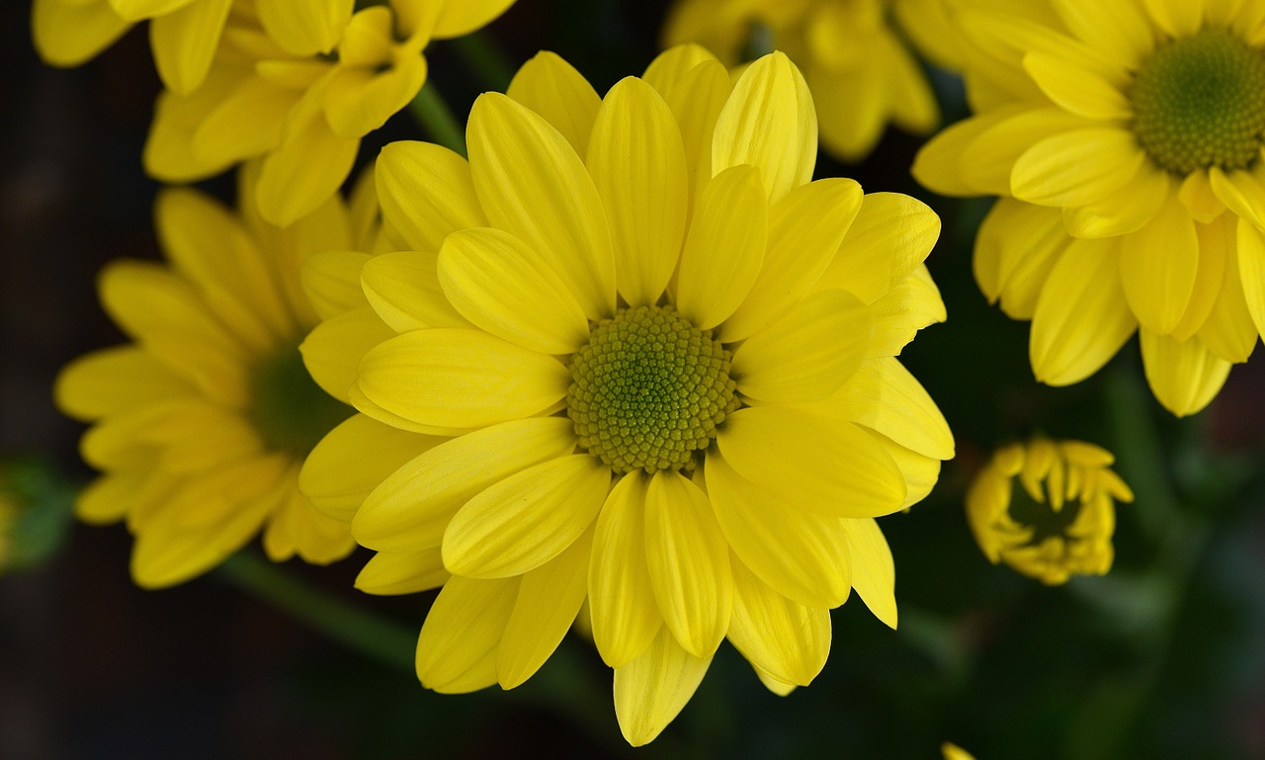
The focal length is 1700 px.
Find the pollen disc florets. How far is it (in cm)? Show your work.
Location: (649, 389)
Endpoints: (582, 446), (712, 336)
Apparent span = √((712 − 582)² + (446 − 336)²) = 170 px
Real span ≈ 1.6 cm
Distance = focal length × real span ÷ apparent span = 1700 × 1.6 ÷ 170 = 16.0 cm
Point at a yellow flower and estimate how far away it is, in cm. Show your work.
Location: (631, 384)
Endpoints: (519, 683), (726, 71)
Apparent span = √((726 − 519)² + (683 − 71)²) = 646 px
Real span ≈ 6.0 cm
Distance = focal length × real span ÷ apparent span = 1700 × 6.0 ÷ 646 = 15.8 cm
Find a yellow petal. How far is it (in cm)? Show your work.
Location: (639, 186)
Endpoints: (632, 77), (649, 302)
Apparent span = √((649 − 632)² + (302 − 77)²) = 226 px
Real span ≈ 2.1 cm
Distance = focal length × real span ÷ apparent span = 1700 × 2.1 ÷ 226 = 15.8 cm
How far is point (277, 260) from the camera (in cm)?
19.7
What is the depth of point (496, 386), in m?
0.160
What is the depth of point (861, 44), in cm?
20.2
